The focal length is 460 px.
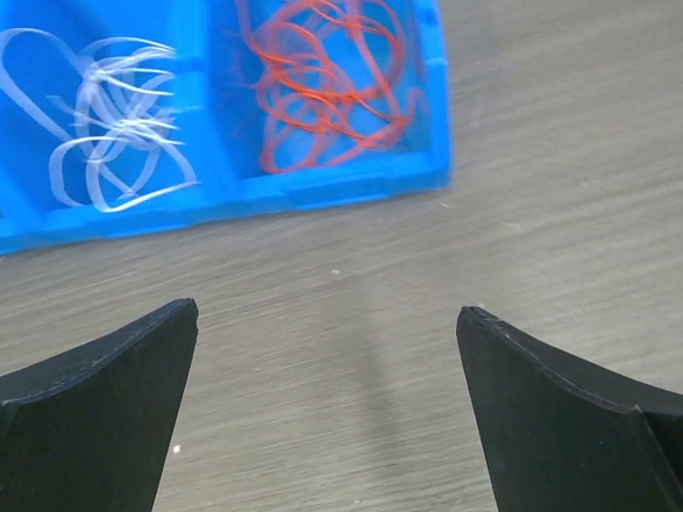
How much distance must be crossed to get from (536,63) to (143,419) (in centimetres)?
37.5

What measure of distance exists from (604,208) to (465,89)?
13.8 centimetres

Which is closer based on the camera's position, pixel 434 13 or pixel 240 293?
pixel 434 13

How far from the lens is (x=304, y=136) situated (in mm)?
372

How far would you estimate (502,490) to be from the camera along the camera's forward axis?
4.43 inches

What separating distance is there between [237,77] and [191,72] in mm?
62

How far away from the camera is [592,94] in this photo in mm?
346

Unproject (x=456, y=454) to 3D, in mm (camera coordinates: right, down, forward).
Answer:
(75, 129, 293)

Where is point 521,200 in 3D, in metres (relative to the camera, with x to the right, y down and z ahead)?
(0.131, -0.040, 0.333)

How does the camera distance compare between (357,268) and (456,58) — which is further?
(456,58)

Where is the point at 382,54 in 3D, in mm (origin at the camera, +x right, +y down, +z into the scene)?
(34, -168, 383)

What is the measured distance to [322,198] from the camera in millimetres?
321

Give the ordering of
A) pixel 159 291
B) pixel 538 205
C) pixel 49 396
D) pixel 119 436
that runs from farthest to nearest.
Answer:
1. pixel 159 291
2. pixel 538 205
3. pixel 119 436
4. pixel 49 396

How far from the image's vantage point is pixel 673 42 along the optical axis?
1.140 ft

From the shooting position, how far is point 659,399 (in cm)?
7.4

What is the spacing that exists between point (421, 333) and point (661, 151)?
21.4 centimetres

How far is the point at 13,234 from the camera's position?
0.335 meters

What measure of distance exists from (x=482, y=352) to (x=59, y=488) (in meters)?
0.103

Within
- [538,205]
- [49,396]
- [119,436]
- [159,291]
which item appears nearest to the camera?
[49,396]

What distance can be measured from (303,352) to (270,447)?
2.72 inches

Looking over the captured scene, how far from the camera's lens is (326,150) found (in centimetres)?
36.6

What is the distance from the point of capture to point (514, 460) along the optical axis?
105 mm

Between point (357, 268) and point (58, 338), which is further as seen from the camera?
point (58, 338)
